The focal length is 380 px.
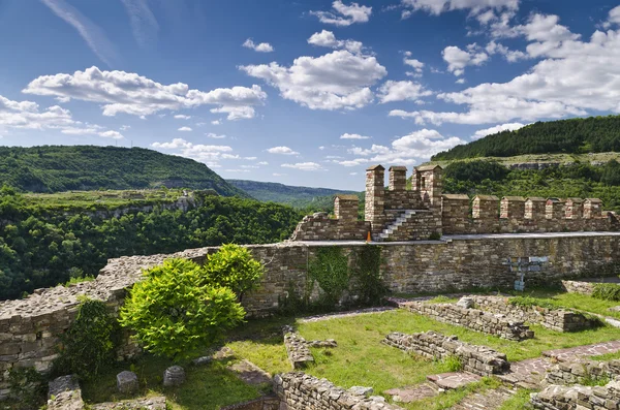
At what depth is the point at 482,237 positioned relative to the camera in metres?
12.9

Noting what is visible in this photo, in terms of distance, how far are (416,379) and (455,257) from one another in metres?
6.64

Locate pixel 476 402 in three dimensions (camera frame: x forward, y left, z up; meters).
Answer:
(5.60, -2.47, -2.92)

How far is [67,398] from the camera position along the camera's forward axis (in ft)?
19.9

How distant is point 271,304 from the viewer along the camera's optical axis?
35.8 feet

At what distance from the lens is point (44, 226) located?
1708 inches

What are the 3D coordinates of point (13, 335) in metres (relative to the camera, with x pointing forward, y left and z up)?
(6.44, 5.03, -2.21)

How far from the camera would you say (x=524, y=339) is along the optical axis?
8.14 metres

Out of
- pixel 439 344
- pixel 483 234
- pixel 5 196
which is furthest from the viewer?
pixel 5 196

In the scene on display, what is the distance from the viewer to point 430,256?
12.2 meters

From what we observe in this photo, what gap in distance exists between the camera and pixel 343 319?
10094 mm

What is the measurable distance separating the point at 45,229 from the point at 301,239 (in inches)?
1710

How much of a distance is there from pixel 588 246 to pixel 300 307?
36.7 feet

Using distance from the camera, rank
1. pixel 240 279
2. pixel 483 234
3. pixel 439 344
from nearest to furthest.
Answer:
pixel 439 344 → pixel 240 279 → pixel 483 234

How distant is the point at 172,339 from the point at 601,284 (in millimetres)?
12512

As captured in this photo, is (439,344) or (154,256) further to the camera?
(154,256)

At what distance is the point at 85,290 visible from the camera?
812 centimetres

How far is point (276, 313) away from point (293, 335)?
2.42 meters

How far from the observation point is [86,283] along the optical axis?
896 cm

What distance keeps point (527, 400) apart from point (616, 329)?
16.1 feet

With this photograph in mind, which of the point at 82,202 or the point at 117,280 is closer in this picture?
the point at 117,280

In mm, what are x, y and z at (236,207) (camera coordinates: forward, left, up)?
(52031, 10154, -284)

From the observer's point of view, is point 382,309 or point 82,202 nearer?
point 382,309
